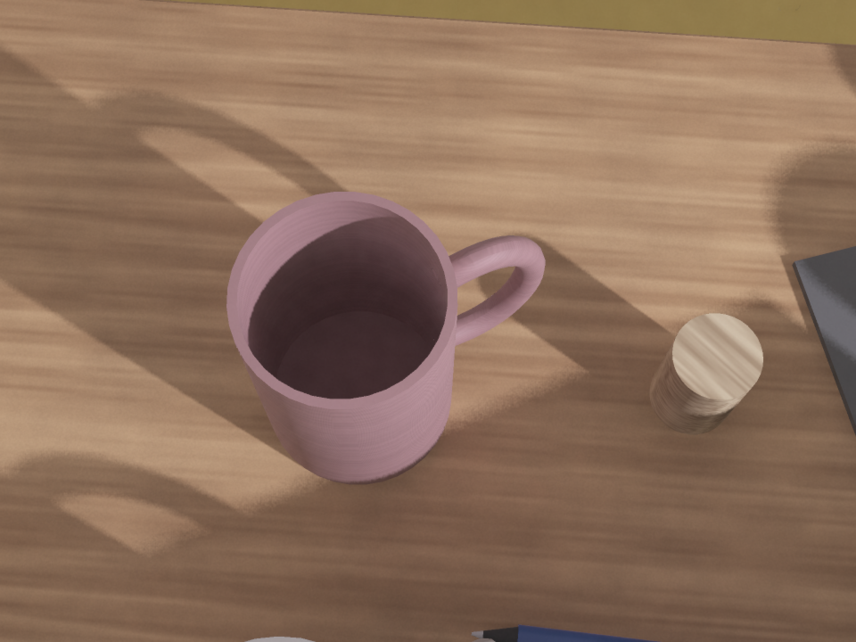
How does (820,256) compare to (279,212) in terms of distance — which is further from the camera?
(820,256)

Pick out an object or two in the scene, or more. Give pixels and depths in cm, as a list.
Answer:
- cylinder (705, 373): 44.8 cm

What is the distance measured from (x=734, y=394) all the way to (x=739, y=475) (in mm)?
53

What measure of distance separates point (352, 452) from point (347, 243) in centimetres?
6.8

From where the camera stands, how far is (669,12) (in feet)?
4.598

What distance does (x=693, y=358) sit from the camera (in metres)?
0.450

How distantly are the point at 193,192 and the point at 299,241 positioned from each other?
113 millimetres

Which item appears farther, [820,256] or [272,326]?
[820,256]

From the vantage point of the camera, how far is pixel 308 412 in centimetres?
39.3

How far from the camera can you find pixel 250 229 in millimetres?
517

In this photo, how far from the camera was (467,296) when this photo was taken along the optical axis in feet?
1.668

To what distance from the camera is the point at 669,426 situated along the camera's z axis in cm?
49.1

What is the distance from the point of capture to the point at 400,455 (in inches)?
18.02

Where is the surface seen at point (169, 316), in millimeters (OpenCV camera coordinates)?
(-98, -2, 506)

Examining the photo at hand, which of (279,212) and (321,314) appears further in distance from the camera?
(321,314)

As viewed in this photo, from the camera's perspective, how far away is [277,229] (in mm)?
406

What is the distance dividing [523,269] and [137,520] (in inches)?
6.64

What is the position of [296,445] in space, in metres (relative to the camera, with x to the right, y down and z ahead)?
(-0.045, 0.042, 0.451)
